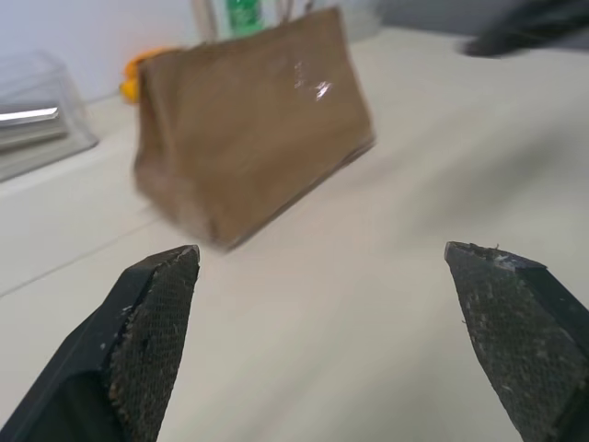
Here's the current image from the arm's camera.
the bag span (millimeters) = 221
width (the bag) (millimeters) = 141
the bag z distance from camera (millimeters) = 281
